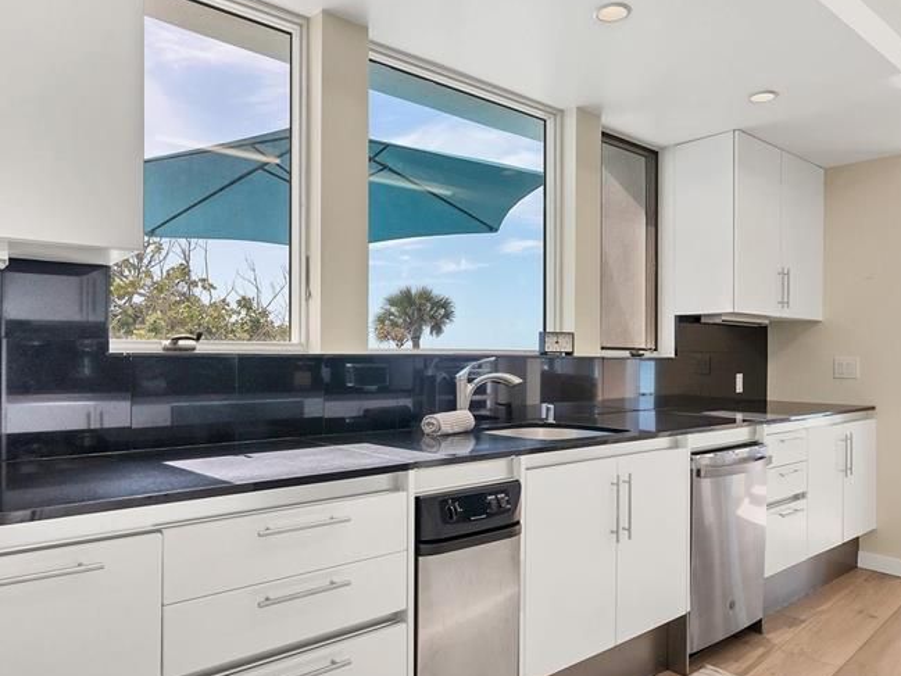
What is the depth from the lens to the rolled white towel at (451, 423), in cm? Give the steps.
Edge pixels: (420, 426), (475, 419)
Actual span across the line of sight ≈ 19.9 cm
Span in pixels = √((475 - 420)² + (426 - 419)²) = 55 px
Focal length ≈ 680 px
Depth = focal length × actual span / span in pixels = 680 × 19.9 / 55 = 246.0 cm
